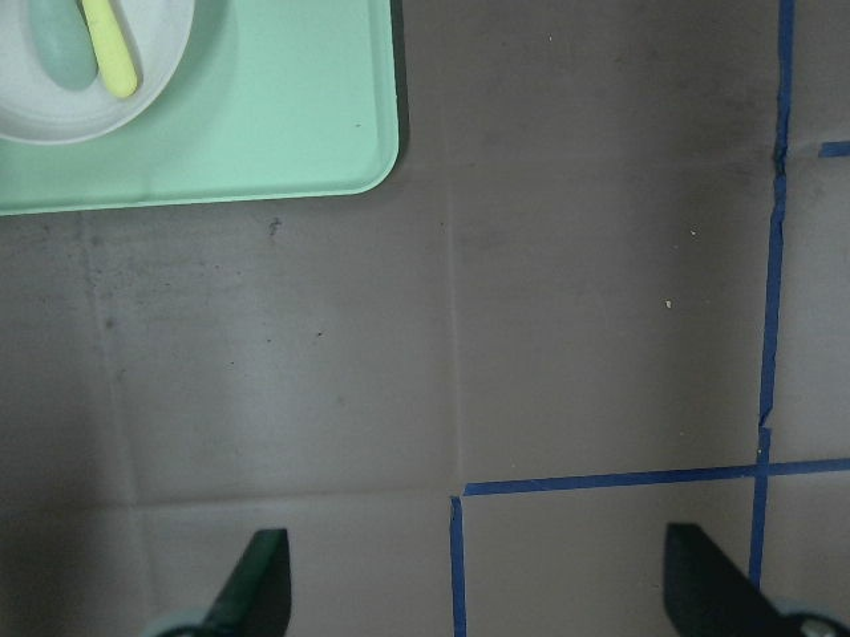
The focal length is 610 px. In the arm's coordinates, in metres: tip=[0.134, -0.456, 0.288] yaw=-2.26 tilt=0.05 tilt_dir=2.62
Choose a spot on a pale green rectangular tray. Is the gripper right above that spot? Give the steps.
Pale green rectangular tray: at (275, 106)
Going straight down, the gripper lands at: (442, 340)
Gap right in the picture ≈ -0.110 m
Gap up in the picture ≈ 0.165 m
Picture right, in the arm's axes = (cos(yaw), sin(yaw)) = (cos(-2.26), sin(-2.26)) = (-0.636, -0.772)
Picture up, in the arm's axes = (-sin(yaw), cos(yaw)) = (0.772, -0.636)
Move = gap right × picture right + gap up × picture up = -0.110 × (-0.636, -0.772) + 0.165 × (0.772, -0.636) = (0.197, -0.020) m
Target = tip + move = (0.134, -0.456) + (0.197, -0.020) = (0.331, -0.476) m
Distance to move = √(0.197² + (-0.020)²) = 0.198 m
Lined up (within 0.02 m)? 0.198 ≥ 0.02, so no
